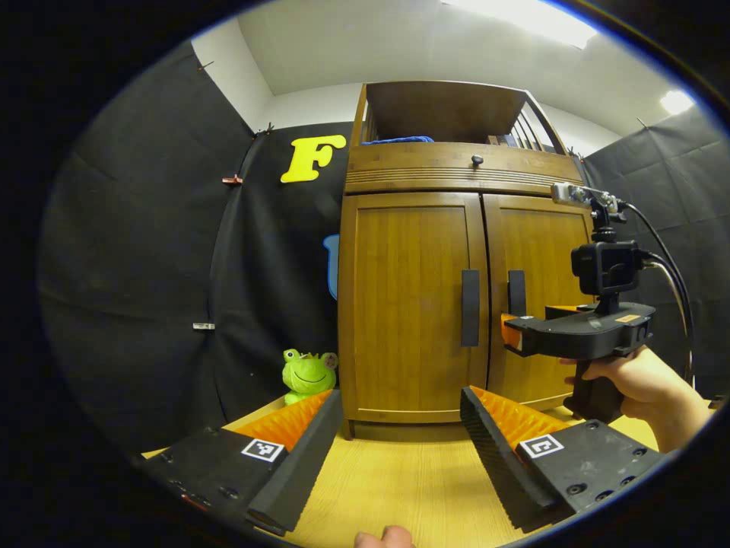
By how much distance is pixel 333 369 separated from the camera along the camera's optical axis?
58.1 centimetres

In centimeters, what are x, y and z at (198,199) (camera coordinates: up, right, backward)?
(32.0, -65.7, -73.9)

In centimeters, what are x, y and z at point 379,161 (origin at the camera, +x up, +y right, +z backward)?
(28.3, 2.4, -48.9)

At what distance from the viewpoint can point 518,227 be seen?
40.2 centimetres

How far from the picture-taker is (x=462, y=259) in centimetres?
42.6

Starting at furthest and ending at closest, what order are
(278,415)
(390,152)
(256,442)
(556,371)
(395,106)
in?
(395,106) → (390,152) → (556,371) → (278,415) → (256,442)

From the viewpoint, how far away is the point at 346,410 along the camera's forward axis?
436 mm

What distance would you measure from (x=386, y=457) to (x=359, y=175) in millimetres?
695

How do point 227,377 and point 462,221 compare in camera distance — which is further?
point 227,377

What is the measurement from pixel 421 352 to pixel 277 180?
39.79 inches

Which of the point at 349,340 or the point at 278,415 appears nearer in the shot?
the point at 278,415

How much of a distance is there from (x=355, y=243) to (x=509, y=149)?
0.438 meters

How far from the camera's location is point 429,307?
0.429 metres

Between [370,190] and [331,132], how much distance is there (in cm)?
87.2

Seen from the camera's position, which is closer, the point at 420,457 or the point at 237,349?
the point at 420,457

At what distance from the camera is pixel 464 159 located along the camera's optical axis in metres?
0.447

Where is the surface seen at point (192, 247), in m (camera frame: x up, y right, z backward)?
(0.112, -0.658, -0.745)

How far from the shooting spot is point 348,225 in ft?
1.547

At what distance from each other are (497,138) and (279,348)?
1.264 metres

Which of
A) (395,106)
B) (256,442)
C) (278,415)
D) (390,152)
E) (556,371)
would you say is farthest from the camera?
(395,106)

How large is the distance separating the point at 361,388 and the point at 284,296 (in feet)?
2.055

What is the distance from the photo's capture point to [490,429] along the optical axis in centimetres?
7.8

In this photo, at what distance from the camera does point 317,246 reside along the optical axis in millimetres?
971
